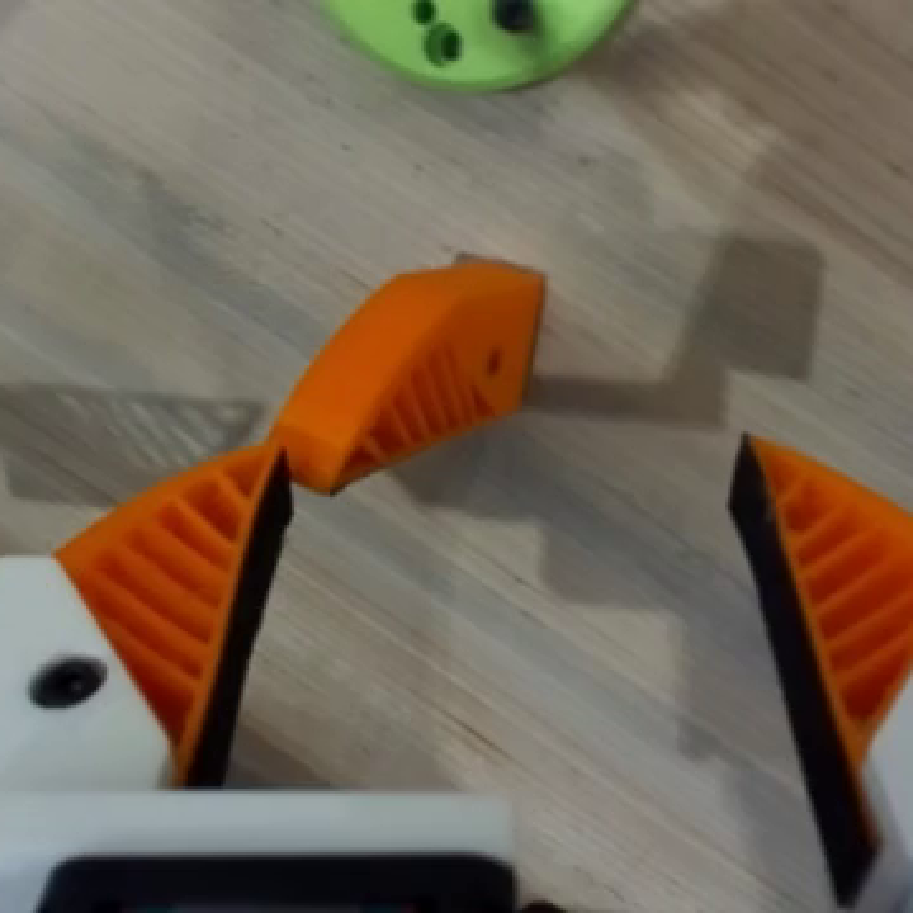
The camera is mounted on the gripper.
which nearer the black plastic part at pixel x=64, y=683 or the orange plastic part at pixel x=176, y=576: The black plastic part.
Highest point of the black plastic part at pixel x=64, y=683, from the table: 194 mm.
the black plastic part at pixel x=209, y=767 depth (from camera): 101 mm.
